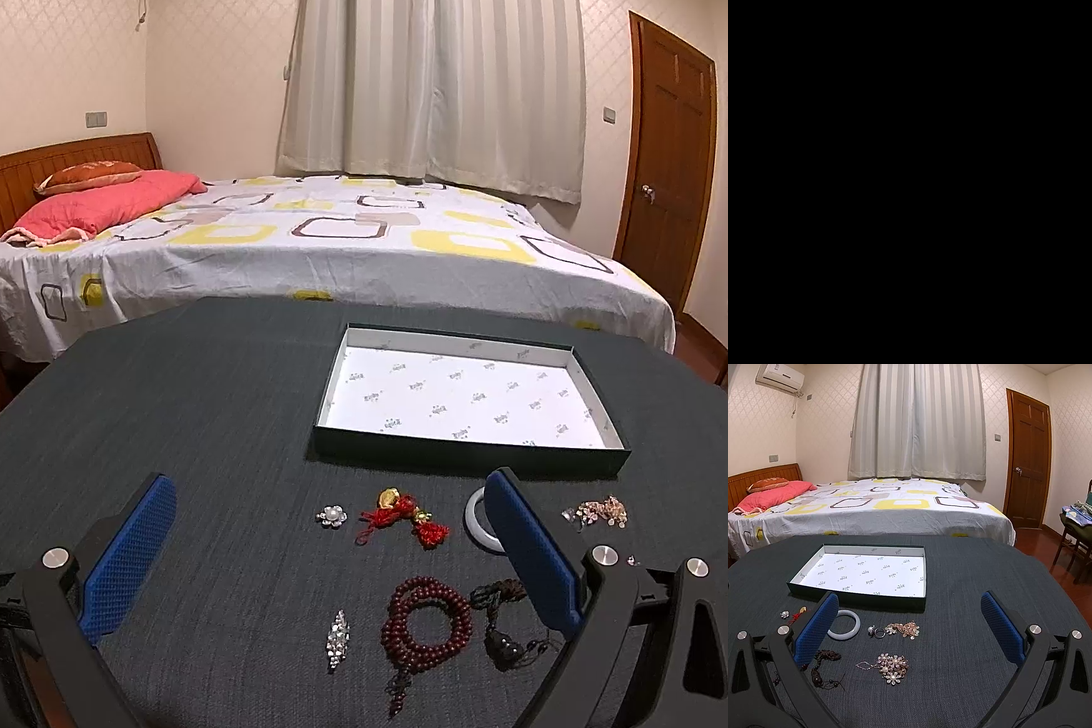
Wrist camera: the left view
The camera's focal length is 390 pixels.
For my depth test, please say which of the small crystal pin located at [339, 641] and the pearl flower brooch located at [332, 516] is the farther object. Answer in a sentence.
The pearl flower brooch is further.

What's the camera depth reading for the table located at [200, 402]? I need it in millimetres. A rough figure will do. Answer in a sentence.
The depth is 407 mm.

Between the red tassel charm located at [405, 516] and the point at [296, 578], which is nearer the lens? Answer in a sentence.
It looks like the point at [296, 578] is nearer.

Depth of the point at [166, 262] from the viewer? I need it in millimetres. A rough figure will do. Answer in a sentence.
Its depth is about 724 mm.

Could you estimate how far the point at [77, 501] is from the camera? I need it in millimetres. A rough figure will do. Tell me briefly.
261 mm, roughly.

